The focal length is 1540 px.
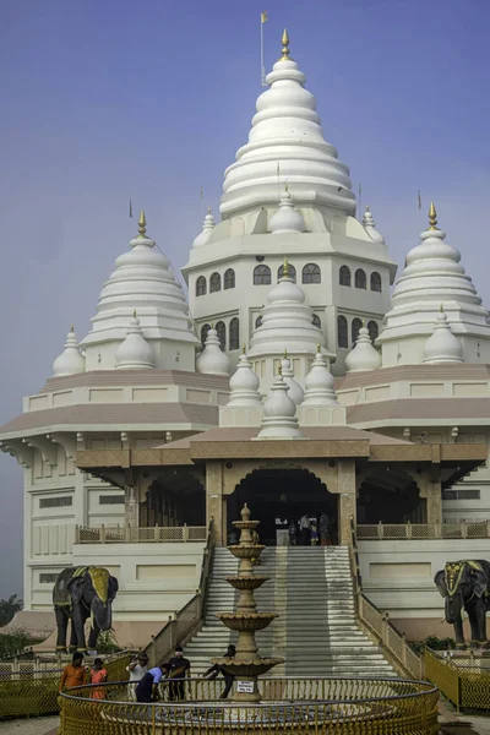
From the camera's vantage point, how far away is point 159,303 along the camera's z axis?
2355 inches

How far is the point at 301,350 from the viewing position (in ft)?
184

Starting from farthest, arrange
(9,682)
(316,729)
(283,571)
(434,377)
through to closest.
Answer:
(434,377), (283,571), (9,682), (316,729)

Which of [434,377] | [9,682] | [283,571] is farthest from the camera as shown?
[434,377]

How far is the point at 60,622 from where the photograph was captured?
38.0m

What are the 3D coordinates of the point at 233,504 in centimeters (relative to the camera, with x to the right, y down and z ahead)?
(-36, 428, 4841)

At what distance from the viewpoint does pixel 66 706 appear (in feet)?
69.3

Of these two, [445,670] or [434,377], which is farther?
[434,377]

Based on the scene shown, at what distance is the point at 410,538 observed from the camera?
43.0m

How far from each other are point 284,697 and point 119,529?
1934 cm

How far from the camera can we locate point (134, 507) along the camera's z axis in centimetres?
4591

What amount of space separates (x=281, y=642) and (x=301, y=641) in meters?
0.59

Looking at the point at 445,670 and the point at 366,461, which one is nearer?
the point at 445,670

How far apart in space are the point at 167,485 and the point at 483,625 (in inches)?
584

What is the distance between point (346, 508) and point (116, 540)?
6.64 m

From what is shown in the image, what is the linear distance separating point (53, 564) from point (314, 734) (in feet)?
123

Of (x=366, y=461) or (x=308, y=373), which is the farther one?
(x=308, y=373)

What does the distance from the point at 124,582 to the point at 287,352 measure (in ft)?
48.7

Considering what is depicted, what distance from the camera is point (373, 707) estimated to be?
20.8 meters

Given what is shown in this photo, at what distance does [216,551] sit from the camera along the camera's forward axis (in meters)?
42.0

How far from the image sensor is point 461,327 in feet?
192

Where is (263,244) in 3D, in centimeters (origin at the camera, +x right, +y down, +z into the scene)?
(77, -498, 6247)

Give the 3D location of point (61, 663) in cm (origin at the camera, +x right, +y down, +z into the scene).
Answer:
(-381, 616, 3216)
